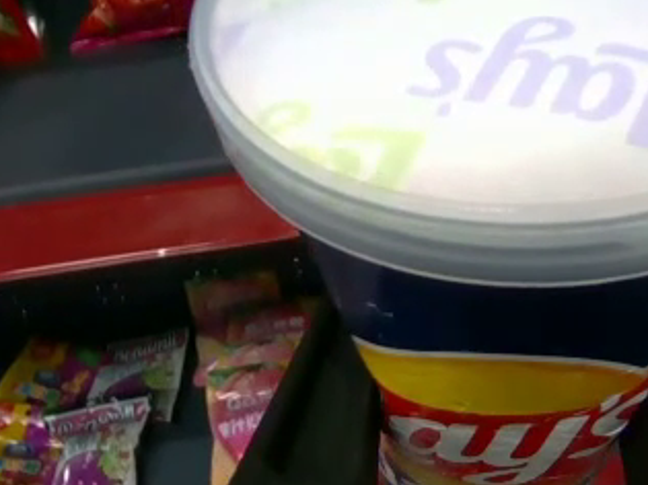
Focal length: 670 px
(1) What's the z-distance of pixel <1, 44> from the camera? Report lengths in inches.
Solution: The camera is 21.0 in from pixel <1, 44>.
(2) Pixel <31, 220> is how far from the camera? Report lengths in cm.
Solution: 38.7 cm, roughly.
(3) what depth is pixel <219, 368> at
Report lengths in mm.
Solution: 756 mm, roughly.
